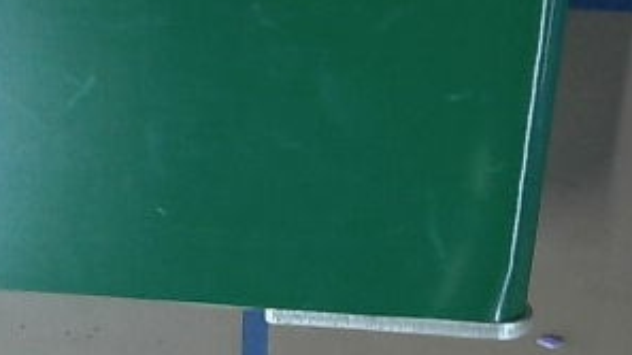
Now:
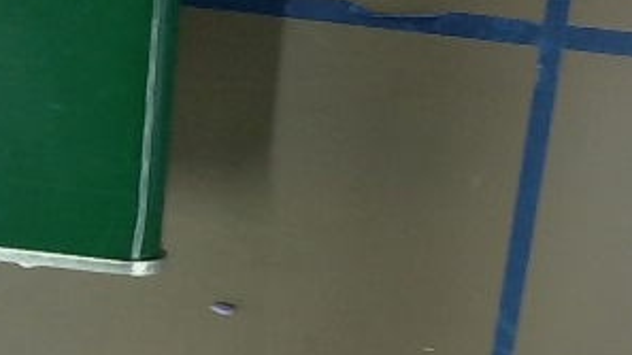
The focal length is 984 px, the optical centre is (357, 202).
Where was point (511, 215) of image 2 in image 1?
out of view
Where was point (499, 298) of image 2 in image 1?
out of view
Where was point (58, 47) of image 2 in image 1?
[427, 86]
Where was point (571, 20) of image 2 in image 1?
out of view
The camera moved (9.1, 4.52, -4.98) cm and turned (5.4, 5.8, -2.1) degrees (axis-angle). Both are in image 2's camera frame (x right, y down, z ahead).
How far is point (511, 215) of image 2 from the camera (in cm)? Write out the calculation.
Match in image 1: out of view, so can't triangulate
Estimated depth ≈ 42.4 cm
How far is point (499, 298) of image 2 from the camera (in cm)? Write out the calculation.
Match in image 1: out of view, so can't triangulate
Estimated depth ≈ 43.4 cm
